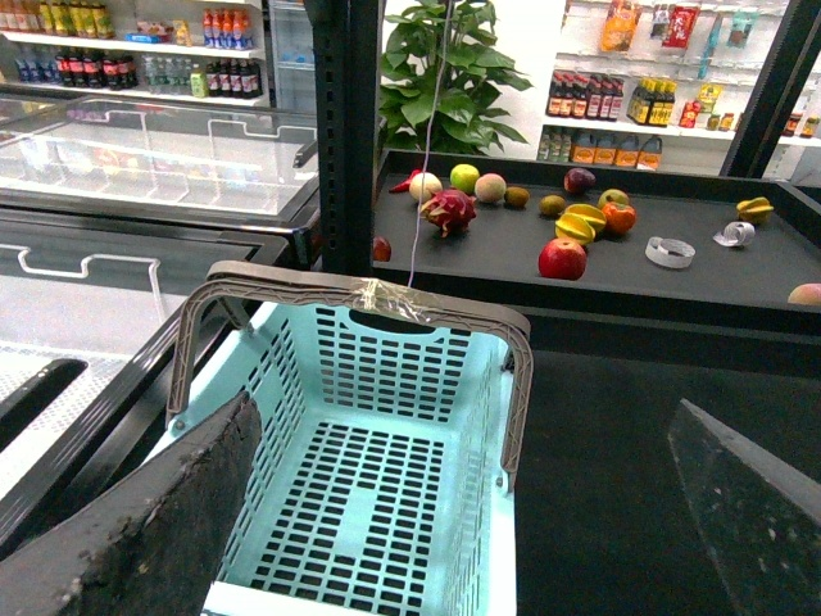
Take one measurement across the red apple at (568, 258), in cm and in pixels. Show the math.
Real span ≈ 9.5 cm
Edges: (539, 258), (586, 258)
Span in the image = 586 − 539 = 47 px
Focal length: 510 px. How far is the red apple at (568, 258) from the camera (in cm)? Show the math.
Distance = focal length × real span ÷ span in the image = 510 × 9.5 ÷ 47 = 103.1 cm
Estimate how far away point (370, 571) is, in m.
0.524
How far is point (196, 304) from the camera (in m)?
0.403
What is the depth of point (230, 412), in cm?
8.8
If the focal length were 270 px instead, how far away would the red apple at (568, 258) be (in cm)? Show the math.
Distance = focal length × real span ÷ span in the image = 270 × 9.5 ÷ 47 = 54.6 cm
